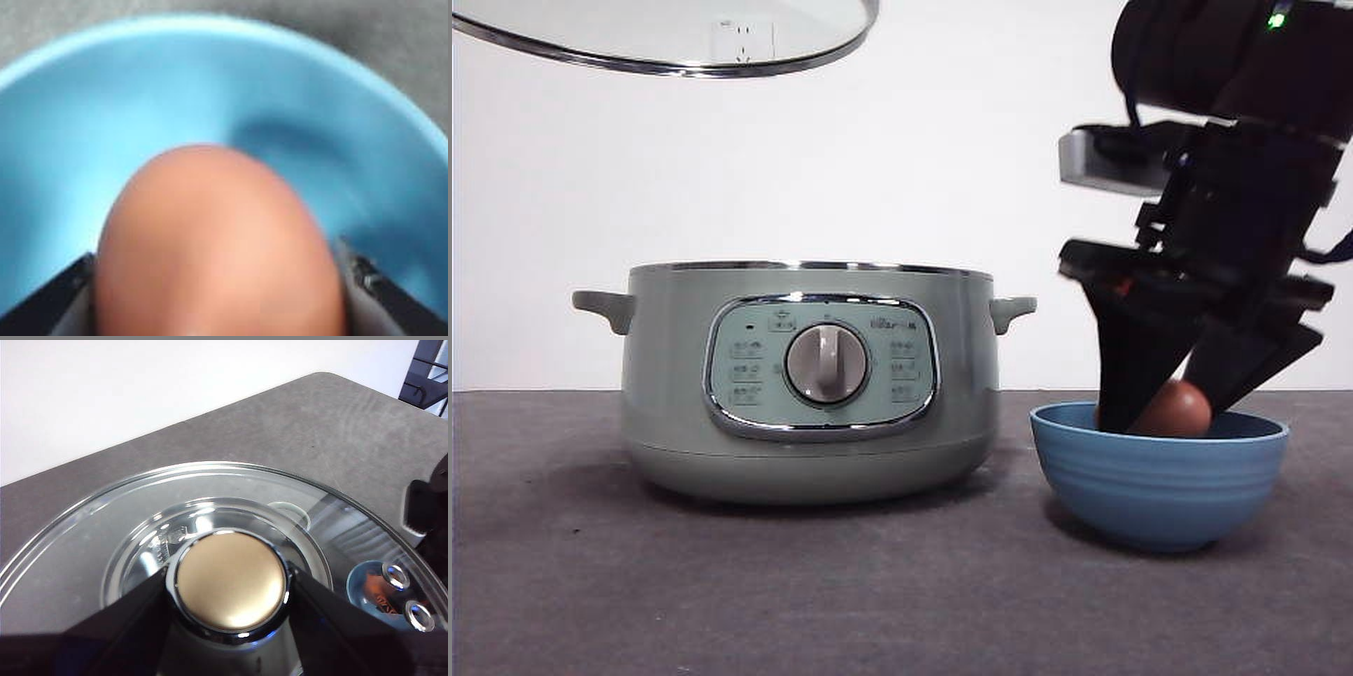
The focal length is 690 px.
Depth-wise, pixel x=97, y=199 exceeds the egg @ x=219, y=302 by 6.7 centimeters.
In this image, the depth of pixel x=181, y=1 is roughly 18.2 centimeters.
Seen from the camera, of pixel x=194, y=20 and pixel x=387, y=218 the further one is pixel x=387, y=218.
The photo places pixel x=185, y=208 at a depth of 10.7 centimeters.
